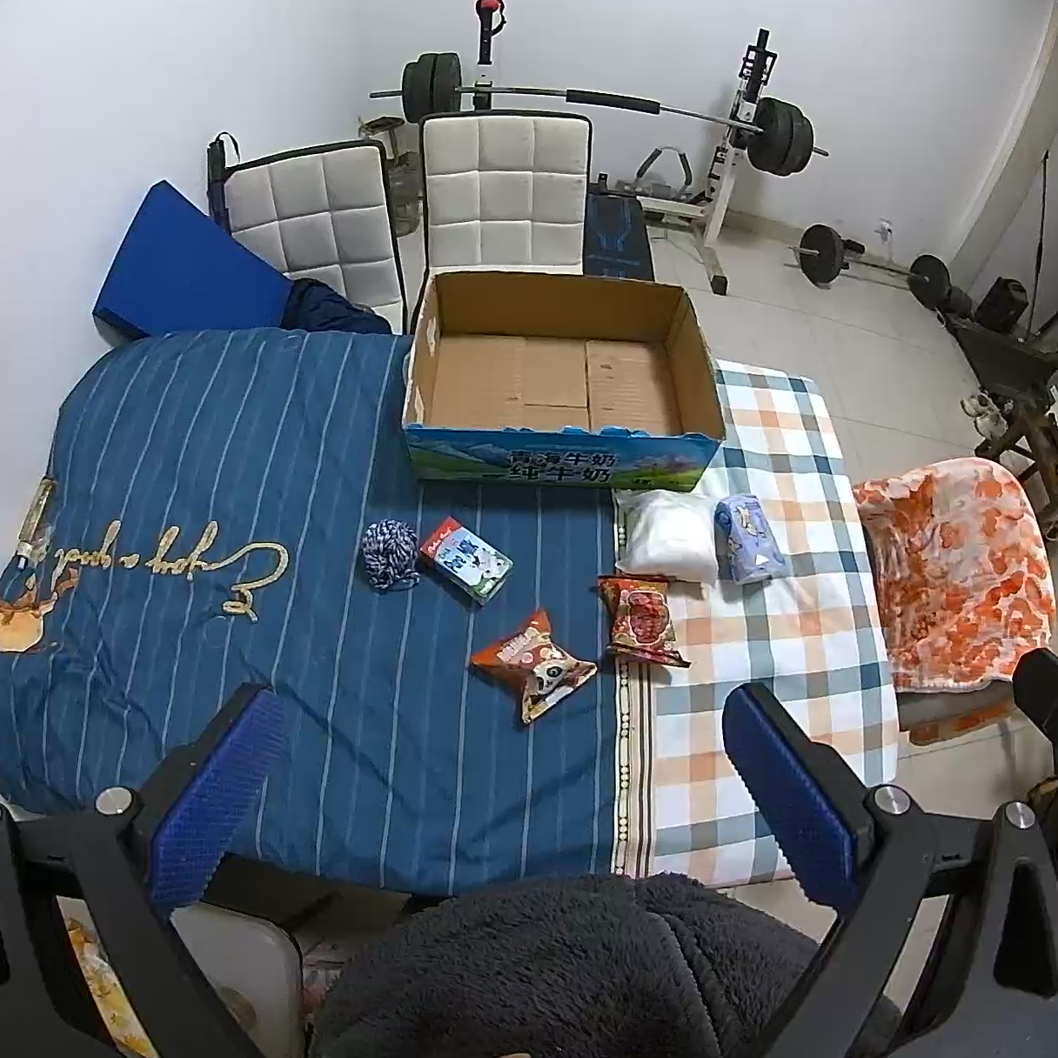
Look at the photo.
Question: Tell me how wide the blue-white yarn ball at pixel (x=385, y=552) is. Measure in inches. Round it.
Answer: That'd be about 2 in.

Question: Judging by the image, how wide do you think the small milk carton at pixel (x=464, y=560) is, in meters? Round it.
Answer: Something like 0.05 m.

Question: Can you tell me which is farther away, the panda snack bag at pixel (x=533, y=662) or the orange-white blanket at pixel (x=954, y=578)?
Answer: The orange-white blanket sits farther back.

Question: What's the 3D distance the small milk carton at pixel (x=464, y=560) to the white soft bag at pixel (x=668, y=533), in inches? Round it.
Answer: Estimated: 8 in.

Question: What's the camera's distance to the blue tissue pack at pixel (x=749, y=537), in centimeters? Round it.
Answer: Close to 52 cm.

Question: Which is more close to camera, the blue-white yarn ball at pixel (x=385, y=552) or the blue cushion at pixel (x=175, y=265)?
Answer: The blue-white yarn ball.

